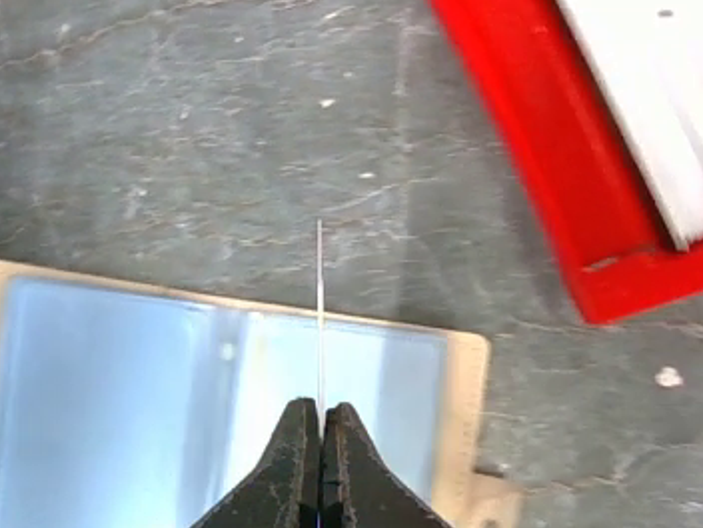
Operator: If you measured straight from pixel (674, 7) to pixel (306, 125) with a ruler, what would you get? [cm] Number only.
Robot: 10.7
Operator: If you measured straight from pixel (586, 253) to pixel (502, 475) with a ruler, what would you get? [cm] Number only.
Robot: 7.5
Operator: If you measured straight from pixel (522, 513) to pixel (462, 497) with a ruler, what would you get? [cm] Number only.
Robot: 2.0
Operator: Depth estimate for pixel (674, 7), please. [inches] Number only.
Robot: 7.7
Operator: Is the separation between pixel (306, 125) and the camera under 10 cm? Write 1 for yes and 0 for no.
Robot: 0
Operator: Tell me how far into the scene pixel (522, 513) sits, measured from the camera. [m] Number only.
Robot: 0.237
